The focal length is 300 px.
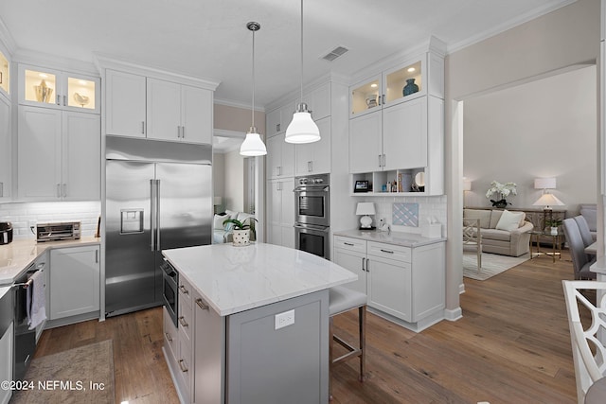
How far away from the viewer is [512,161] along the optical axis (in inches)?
304

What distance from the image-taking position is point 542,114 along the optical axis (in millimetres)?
7207

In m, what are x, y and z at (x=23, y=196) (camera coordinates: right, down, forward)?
(-2.89, -0.06, 3.05)

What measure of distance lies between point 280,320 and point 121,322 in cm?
263

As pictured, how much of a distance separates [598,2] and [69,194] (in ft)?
16.8

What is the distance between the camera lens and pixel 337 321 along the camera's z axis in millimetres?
3182

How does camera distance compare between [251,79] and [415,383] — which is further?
[251,79]

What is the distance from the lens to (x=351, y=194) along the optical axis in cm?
397

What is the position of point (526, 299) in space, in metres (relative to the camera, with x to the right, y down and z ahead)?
(2.88, 1.25, 3.79)

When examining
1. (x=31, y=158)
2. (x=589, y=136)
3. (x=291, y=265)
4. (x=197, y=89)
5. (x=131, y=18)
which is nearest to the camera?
(x=291, y=265)

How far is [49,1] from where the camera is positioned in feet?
7.61

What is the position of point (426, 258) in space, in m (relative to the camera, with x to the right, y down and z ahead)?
(1.26, 0.58, 3.02)

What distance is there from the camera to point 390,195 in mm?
3486

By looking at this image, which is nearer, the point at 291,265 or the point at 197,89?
the point at 291,265

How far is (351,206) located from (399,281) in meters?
1.30

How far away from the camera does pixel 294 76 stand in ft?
12.6

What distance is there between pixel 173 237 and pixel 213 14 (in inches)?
97.0

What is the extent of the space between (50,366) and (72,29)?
2.93 meters

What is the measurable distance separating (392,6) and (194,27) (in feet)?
5.75

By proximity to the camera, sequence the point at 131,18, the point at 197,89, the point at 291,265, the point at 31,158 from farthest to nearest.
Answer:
the point at 197,89, the point at 31,158, the point at 131,18, the point at 291,265

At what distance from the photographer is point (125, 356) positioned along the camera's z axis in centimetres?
254

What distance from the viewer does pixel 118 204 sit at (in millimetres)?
3326

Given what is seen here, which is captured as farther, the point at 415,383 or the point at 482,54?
the point at 482,54
